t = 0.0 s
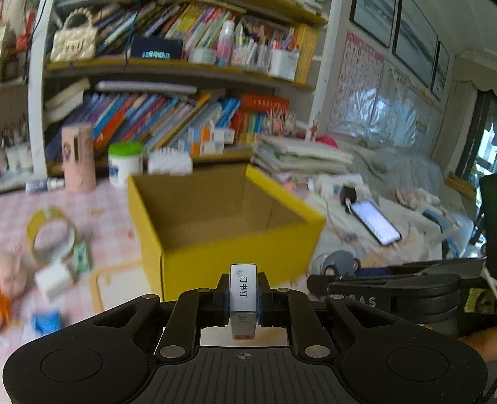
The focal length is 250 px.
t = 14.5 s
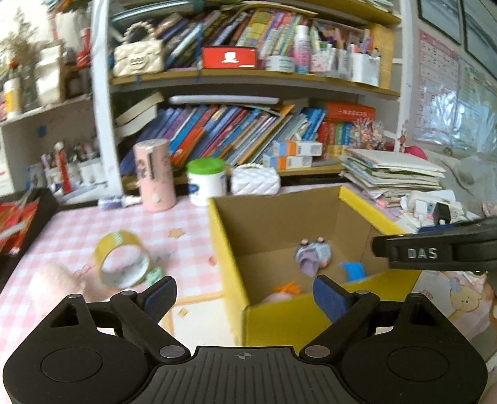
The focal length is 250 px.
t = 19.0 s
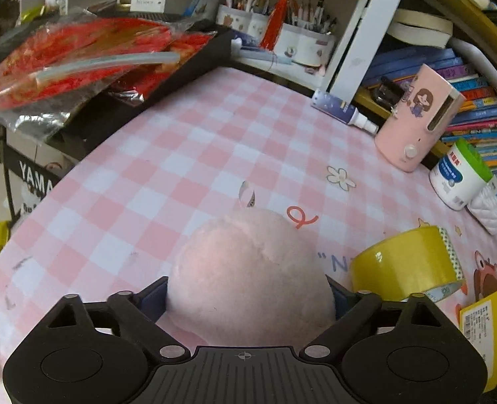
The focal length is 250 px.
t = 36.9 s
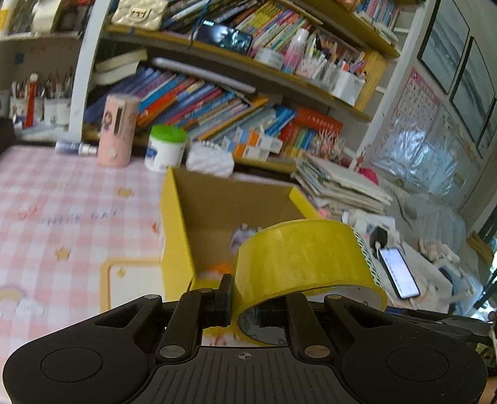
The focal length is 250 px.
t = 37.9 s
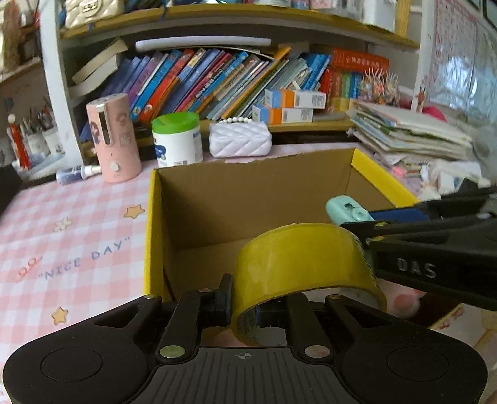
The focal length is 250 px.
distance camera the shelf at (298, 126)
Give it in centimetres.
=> Roughly 59.3cm
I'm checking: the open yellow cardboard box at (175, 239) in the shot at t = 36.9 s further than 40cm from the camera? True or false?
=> False
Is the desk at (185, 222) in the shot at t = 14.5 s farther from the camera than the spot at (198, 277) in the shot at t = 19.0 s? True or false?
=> True
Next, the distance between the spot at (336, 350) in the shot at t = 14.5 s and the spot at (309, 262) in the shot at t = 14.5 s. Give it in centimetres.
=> Roughly 33.6cm
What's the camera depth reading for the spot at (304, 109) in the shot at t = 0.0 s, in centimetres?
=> Roughly 95.6cm
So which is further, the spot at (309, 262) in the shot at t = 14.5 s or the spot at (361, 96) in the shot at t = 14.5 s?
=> The spot at (361, 96) in the shot at t = 14.5 s
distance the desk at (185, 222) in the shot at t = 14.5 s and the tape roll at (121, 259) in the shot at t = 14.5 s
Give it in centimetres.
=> Roughly 17.2cm
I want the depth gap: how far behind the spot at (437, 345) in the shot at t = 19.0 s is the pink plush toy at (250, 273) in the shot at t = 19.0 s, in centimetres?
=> Roughly 5.3cm
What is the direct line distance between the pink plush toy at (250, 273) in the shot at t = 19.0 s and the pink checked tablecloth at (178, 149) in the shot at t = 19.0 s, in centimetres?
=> Roughly 17.7cm
